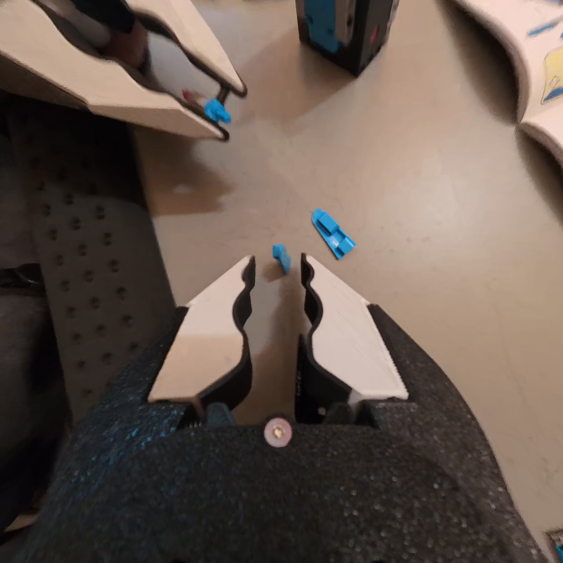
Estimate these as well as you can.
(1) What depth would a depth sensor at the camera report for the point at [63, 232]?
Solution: 186 mm
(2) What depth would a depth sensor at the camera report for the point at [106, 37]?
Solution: 143 mm
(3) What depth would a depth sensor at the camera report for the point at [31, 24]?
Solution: 99 mm
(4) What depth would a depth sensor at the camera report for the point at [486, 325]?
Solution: 148 mm
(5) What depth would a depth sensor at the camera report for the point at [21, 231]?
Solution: 203 mm
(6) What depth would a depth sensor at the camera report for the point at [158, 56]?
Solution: 201 mm
